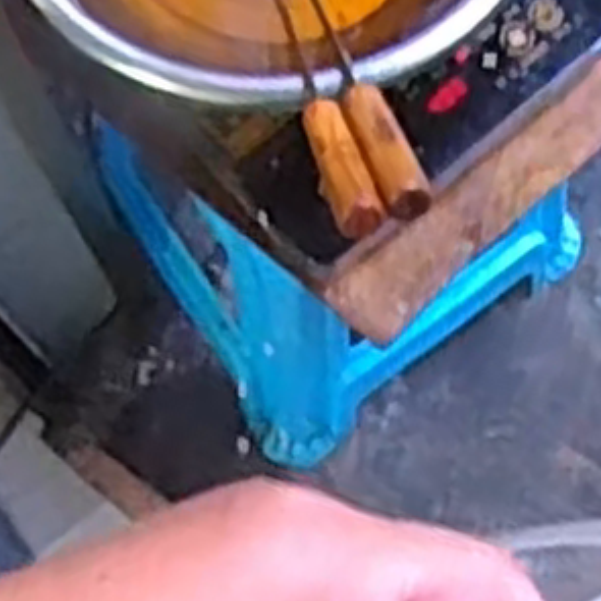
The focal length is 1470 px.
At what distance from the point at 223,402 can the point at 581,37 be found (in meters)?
0.635

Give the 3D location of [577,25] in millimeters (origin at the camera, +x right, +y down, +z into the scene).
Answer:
(186, -184, 966)

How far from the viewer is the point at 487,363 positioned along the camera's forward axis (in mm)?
1455

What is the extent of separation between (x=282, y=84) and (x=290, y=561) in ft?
2.045

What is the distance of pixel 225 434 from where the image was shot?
1.461m

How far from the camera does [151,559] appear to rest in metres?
0.264

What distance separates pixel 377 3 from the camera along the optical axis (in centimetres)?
96.1

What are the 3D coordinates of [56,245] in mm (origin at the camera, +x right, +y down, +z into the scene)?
(-193, -44, 1165)

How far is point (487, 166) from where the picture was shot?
39.86 inches

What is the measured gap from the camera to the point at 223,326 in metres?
1.321

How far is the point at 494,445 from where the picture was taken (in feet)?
4.712

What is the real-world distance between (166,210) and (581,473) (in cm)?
47.1

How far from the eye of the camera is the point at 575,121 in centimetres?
102.3

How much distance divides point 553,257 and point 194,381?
14.71 inches

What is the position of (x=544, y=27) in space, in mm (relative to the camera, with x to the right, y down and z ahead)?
(165, -183, 971)

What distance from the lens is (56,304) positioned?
1.222m

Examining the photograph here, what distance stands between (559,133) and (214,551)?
0.800 meters

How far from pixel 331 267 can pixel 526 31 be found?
206 mm
